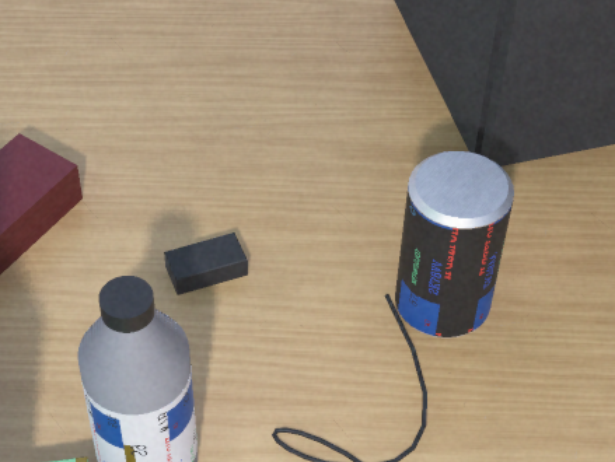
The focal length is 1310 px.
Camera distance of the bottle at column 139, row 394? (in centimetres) 72.7 cm
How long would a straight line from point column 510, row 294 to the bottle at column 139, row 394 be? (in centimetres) 31.6 cm
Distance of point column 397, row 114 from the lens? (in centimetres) 105.0 cm
